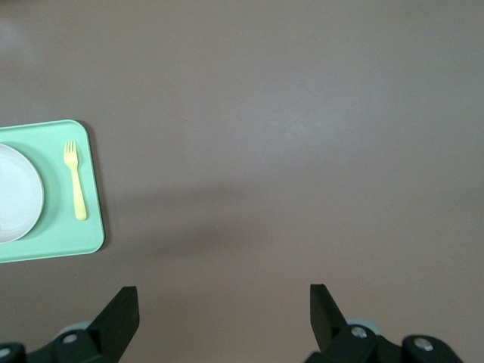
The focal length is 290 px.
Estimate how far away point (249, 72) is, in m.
0.551
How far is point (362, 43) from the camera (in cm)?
54.2
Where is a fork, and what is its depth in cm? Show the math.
Location: (71, 160)
Opposite edges: (68, 141), (80, 220)
Size in pixels = sqrt((80 - 68)**2 + (220 - 141)**2) = 80 px
Real size ~ 15.7 cm
Distance from the camera = focal length * real size / size in pixels = 290 * 15.7 / 80 = 56.9 cm
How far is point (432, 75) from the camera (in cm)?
54.5
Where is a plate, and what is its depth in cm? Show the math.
Location: (20, 183)
Opposite edges: (21, 154), (21, 237)
Size in pixels = 237 - 154 = 83 px
Real size ~ 16.4 cm
Distance from the camera = focal length * real size / size in pixels = 290 * 16.4 / 83 = 57.3 cm
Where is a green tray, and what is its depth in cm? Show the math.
Location: (57, 236)
Opposite edges: (39, 123), (53, 256)
Size in pixels = sqrt((53 - 39)**2 + (256 - 123)**2) = 134 px
Real size ~ 26.8 cm
Distance from the camera = focal length * real size / size in pixels = 290 * 26.8 / 134 = 58.0 cm
